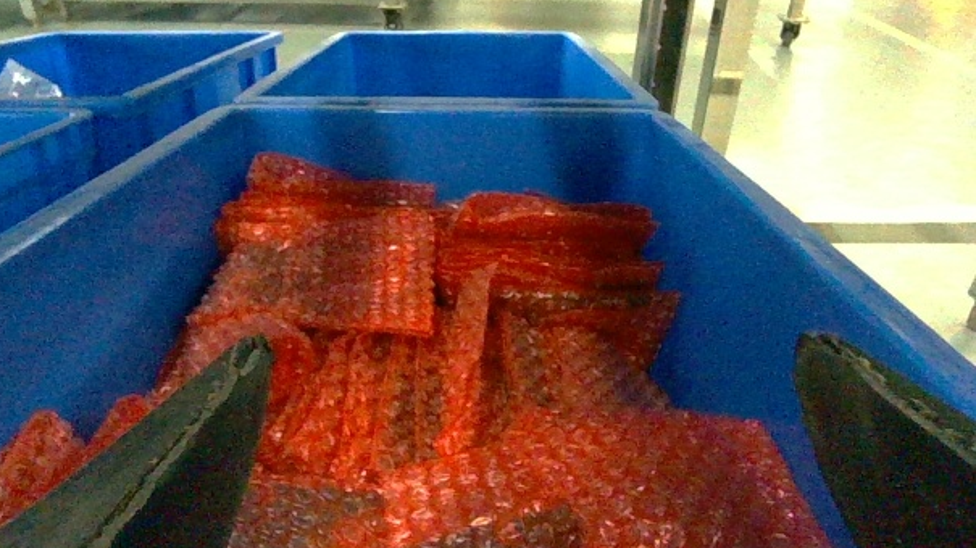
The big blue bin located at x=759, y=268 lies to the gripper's right.
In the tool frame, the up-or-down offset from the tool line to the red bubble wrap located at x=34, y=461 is 12.6 cm down.
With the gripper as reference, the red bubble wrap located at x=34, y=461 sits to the left.
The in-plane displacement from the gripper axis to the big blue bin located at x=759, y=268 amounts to 12.4 cm right and 10.2 cm down.
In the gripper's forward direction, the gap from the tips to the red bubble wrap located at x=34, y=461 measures 8.2 cm.
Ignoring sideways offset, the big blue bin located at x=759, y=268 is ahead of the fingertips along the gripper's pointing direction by 17.7 cm.
